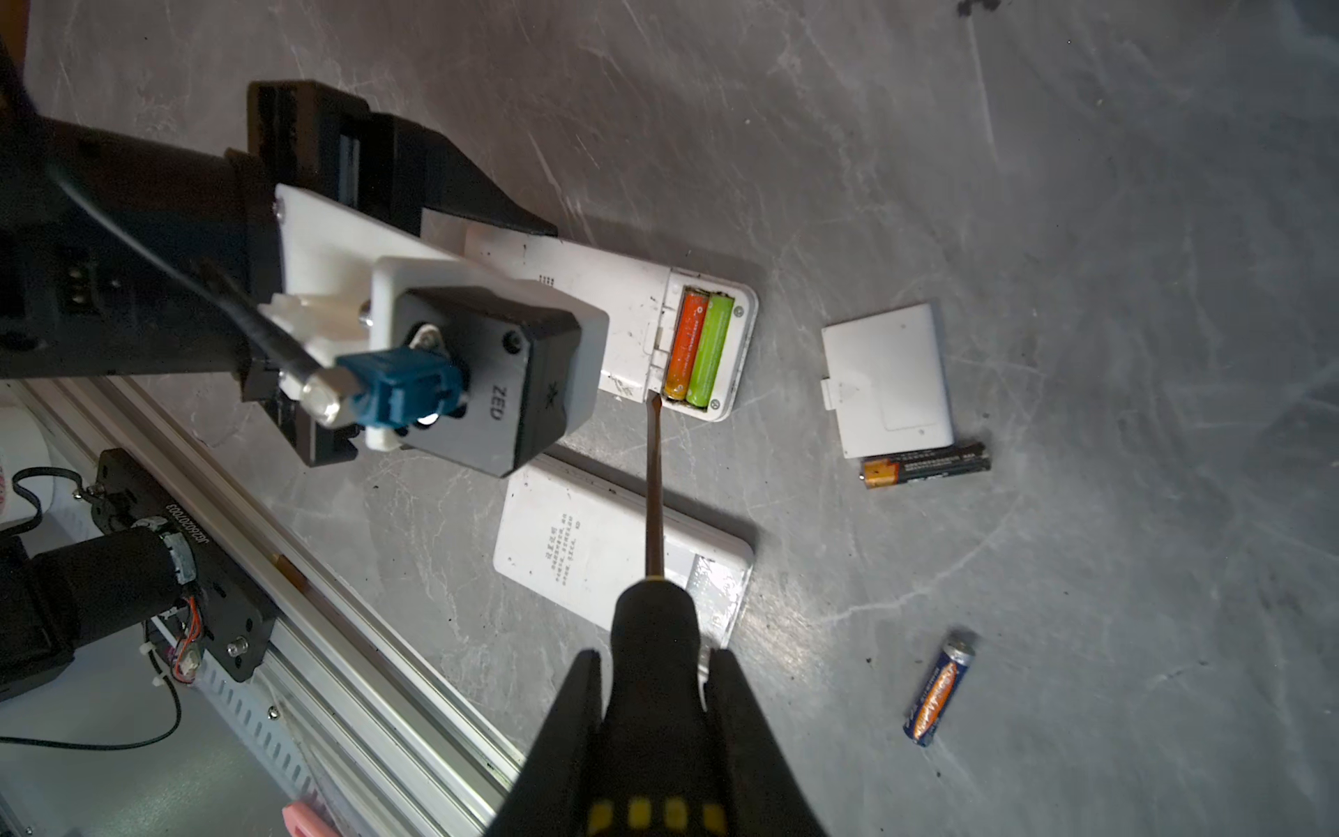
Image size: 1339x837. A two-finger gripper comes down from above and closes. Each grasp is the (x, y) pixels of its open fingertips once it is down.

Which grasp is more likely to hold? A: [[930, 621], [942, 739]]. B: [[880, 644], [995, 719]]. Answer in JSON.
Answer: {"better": "B", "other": "slips"}

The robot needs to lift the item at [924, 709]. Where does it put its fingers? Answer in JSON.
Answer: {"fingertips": [[895, 662], [976, 708]]}

